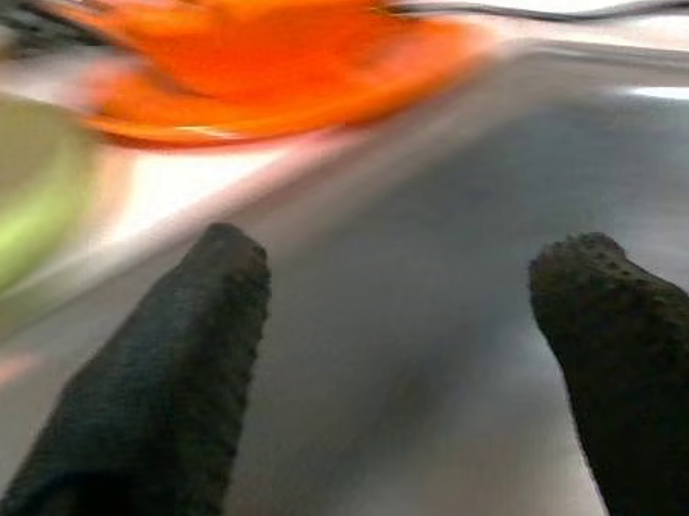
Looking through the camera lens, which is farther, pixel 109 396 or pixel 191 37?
pixel 191 37

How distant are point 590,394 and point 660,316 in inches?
0.61

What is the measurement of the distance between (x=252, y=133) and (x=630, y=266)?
0.211 metres

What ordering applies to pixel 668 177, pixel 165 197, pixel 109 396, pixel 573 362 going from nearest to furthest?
1. pixel 109 396
2. pixel 573 362
3. pixel 165 197
4. pixel 668 177

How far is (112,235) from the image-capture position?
214mm

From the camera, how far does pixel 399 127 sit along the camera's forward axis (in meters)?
0.276

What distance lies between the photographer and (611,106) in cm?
29.1

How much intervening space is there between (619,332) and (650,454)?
15 millimetres

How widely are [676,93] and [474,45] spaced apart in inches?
4.54

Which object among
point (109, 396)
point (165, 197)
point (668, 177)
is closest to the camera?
point (109, 396)

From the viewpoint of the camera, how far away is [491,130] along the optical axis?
0.290 m

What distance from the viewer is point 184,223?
8.65 inches

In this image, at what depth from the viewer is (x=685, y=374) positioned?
0.216 feet

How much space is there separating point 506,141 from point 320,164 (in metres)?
0.100

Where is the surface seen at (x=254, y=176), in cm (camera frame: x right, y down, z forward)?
(-3.7, -3.3, 24.8)

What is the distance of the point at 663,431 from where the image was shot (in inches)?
2.66

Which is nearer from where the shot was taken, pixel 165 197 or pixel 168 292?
pixel 168 292

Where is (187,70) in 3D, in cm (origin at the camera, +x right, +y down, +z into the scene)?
(-7.8, -9.2, 29.6)

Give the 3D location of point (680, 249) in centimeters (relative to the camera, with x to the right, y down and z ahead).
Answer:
(17.2, -0.4, 30.7)

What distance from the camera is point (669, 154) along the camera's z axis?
0.948 ft

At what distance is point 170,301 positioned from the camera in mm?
76

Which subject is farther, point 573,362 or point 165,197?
point 165,197
